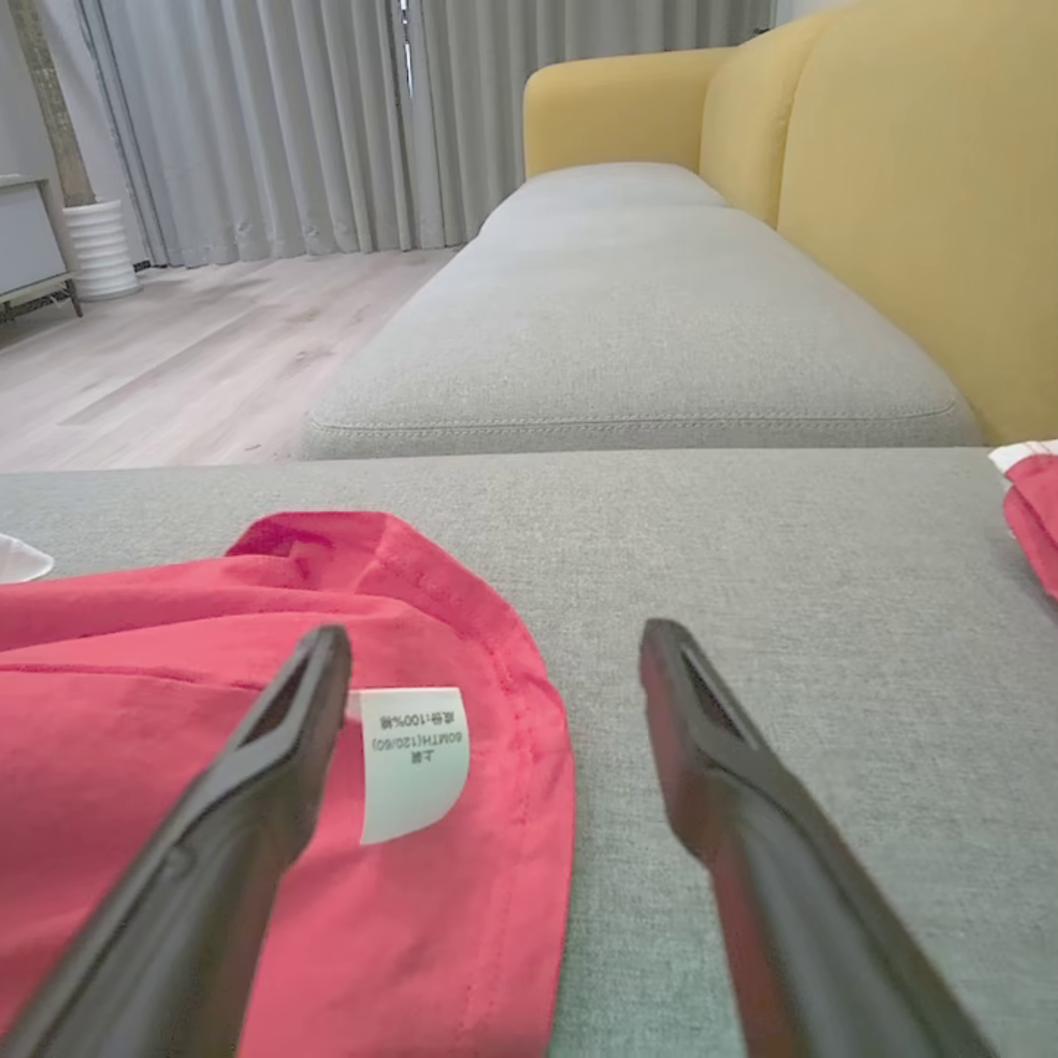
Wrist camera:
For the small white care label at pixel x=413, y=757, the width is 24 mm.
